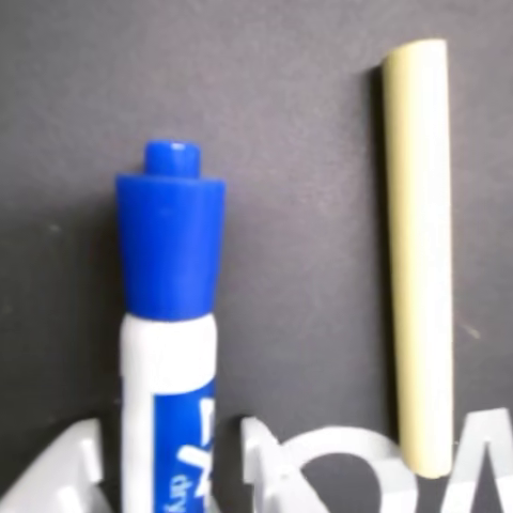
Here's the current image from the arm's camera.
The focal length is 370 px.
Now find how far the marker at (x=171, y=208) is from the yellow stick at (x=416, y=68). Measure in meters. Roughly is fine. ~0.04 meters
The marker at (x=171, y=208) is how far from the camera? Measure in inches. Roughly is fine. Its depth is about 2 inches.
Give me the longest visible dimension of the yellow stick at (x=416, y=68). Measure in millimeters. About 80 millimeters.
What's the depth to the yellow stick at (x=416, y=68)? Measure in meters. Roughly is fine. Maybe 0.06 meters.
